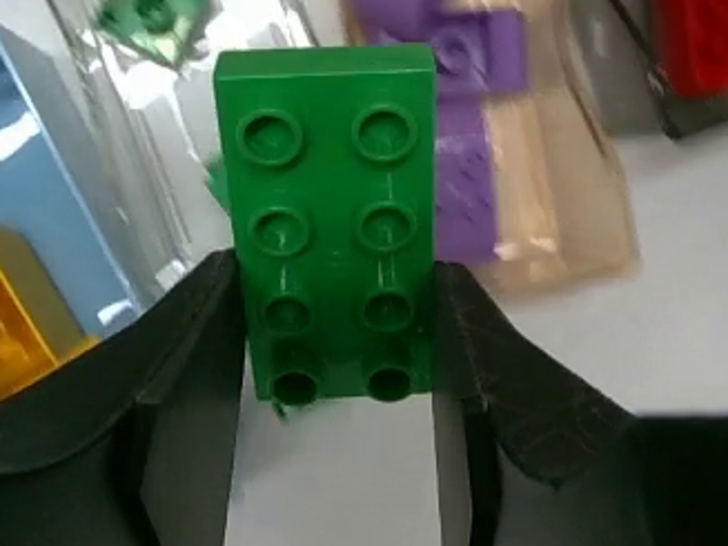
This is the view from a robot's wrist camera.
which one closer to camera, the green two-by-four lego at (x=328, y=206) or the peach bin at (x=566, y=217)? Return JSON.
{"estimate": "green two-by-four lego"}

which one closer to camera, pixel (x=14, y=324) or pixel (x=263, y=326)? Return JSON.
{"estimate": "pixel (x=263, y=326)"}

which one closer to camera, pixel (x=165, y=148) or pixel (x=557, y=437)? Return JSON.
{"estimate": "pixel (x=557, y=437)"}

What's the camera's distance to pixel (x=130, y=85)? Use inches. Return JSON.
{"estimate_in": 13}

